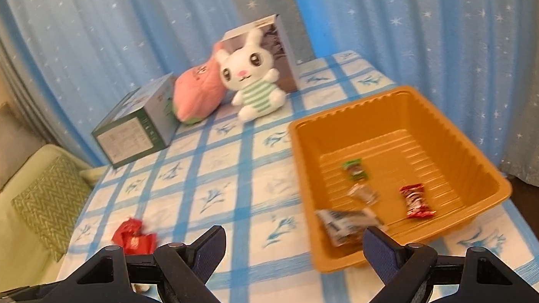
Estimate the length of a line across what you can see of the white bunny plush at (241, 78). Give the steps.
True span ≈ 11.4 cm
Edge pixels: (225, 86), (273, 66)
Span in the image = √((273 − 225)² + (86 − 66)²) = 52 px
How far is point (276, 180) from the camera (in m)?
0.46
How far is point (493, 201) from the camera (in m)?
0.23
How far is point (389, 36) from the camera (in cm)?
75.6
